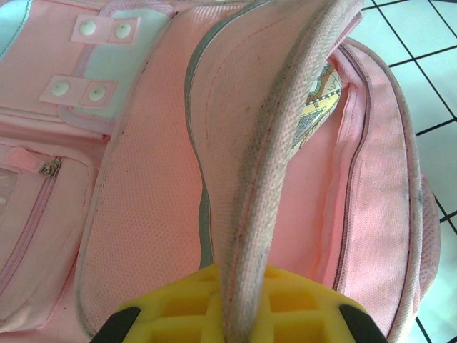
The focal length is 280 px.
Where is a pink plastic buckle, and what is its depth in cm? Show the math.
Pixel: (97, 30)
Opposite edges: (73, 28), (135, 32)
Apparent size = √((135 - 73)² + (32 - 28)²) = 62 px
Physical size ≈ 6.0 cm
Distance from the camera = focal length · physical size / apparent size = 280 · 6.0 / 62 = 27.1 cm
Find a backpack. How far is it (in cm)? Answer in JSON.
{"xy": [158, 162], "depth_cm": 17.9}
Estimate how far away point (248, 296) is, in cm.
6.1
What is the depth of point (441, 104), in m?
0.374
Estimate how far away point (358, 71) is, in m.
0.191
